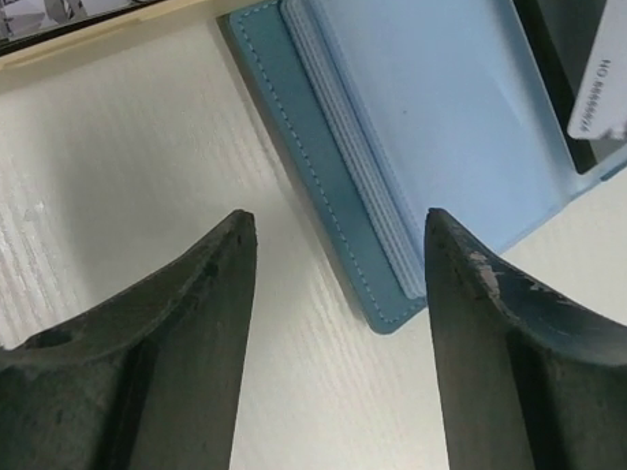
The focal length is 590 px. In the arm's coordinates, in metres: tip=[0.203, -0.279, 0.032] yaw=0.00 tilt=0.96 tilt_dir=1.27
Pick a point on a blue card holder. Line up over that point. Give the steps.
Blue card holder: at (391, 59)
Going straight down, the gripper lands at: (314, 218)
Offset right in the picture ≈ 0.021 m
Offset up in the picture ≈ 0.045 m
Picture right, in the arm's axes = (cos(yaw), sin(yaw)) = (cos(0.00), sin(0.00)) = (1.000, 0.000)
Picture up, in the arm's axes = (-sin(yaw), cos(yaw)) = (0.000, 1.000)
Move = offset right × picture right + offset up × picture up = 0.021 × (1.000, 0.000) + 0.045 × (0.000, 1.000) = (0.021, 0.045) m
Target = tip + move = (0.203, -0.279) + (0.021, 0.045) = (0.224, -0.234) m
Distance to move = √(0.021² + 0.045²) = 0.050 m
Lined up to begin with (within 0.02 m)? 0.050 ≥ 0.02, so no
